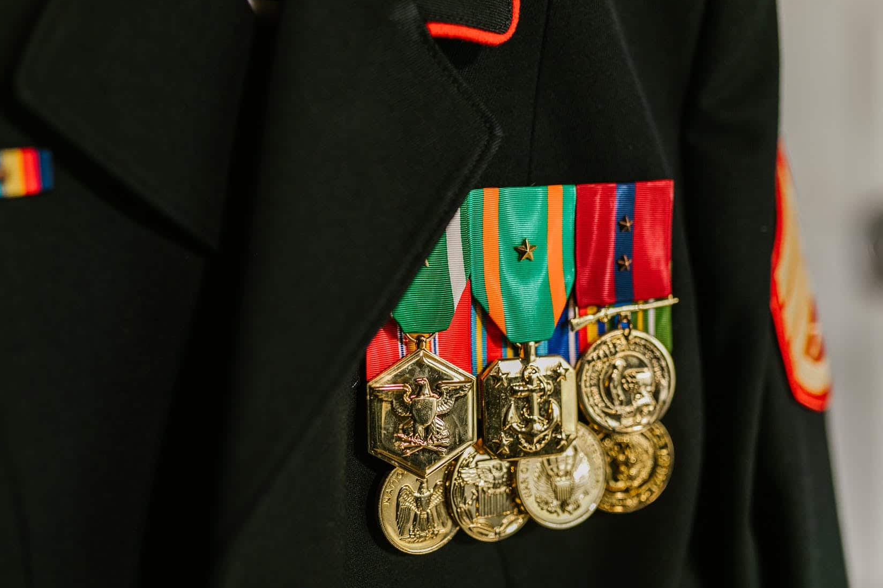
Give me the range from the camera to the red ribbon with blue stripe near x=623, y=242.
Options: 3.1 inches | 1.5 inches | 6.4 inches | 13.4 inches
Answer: 13.4 inches
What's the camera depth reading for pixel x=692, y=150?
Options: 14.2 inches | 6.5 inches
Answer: 14.2 inches
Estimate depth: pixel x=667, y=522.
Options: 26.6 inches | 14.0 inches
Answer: 14.0 inches
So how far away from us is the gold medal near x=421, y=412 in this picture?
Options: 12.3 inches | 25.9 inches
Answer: 12.3 inches
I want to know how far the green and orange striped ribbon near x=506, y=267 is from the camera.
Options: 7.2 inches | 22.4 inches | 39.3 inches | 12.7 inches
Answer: 12.7 inches
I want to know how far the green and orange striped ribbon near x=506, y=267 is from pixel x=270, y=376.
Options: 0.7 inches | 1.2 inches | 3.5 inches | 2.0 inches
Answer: 3.5 inches
